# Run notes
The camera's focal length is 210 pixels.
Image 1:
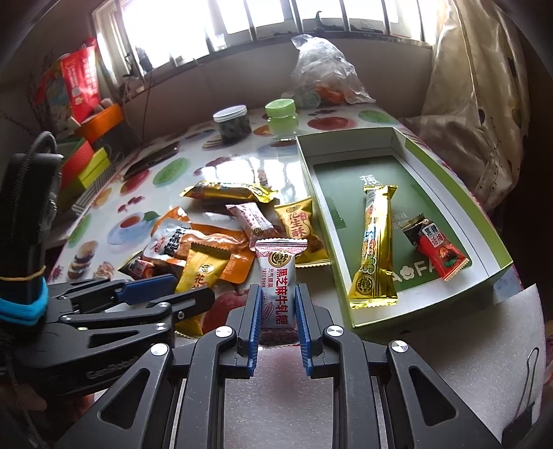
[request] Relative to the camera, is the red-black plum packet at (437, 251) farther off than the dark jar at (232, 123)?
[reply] No
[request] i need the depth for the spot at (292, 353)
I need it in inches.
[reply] About 4.8 inches
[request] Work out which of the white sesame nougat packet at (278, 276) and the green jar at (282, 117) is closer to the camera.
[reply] The white sesame nougat packet
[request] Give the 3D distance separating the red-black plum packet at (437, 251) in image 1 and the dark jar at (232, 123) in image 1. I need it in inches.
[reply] About 15.4 inches
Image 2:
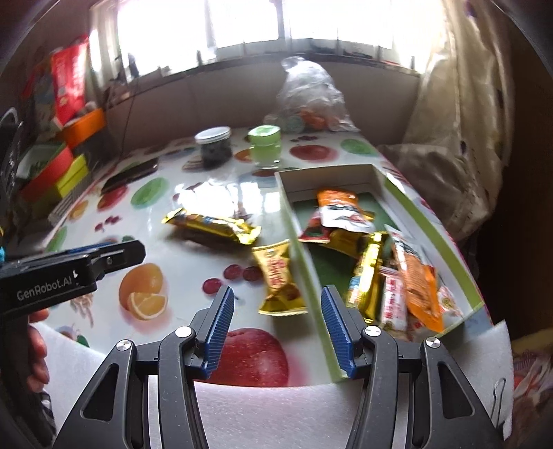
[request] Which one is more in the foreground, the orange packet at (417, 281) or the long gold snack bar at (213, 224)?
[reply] The orange packet
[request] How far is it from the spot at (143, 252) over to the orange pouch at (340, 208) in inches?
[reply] About 7.4 inches
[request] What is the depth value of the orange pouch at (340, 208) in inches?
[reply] About 8.4 inches
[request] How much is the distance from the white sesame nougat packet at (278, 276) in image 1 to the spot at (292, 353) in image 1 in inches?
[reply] About 2.1 inches
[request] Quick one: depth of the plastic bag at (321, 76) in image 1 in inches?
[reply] About 15.2 inches
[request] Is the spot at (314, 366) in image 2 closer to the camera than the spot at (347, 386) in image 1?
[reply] No
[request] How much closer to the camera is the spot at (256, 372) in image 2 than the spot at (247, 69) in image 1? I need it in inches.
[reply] 13.7 inches
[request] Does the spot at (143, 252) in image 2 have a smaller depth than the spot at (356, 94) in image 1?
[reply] Yes
